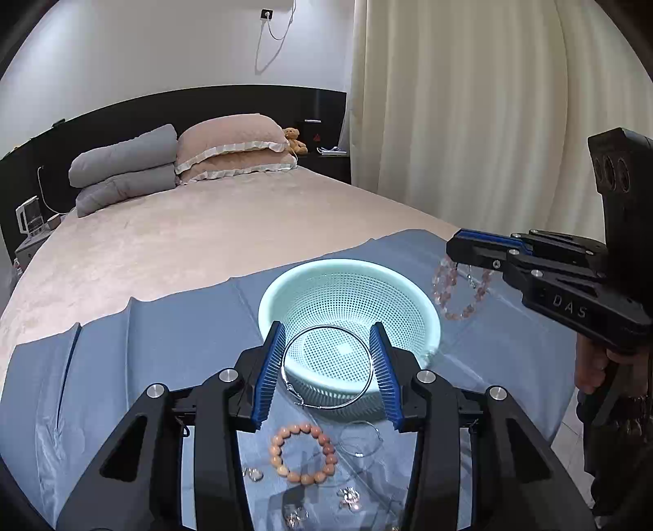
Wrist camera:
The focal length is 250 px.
1. For this image, determine the depth of the basket.
27.8 centimeters
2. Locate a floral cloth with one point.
no floral cloth in view
3. Estimate the depth separation of the surface at 450,173 relative to the surface at 403,243.
52.4 centimeters
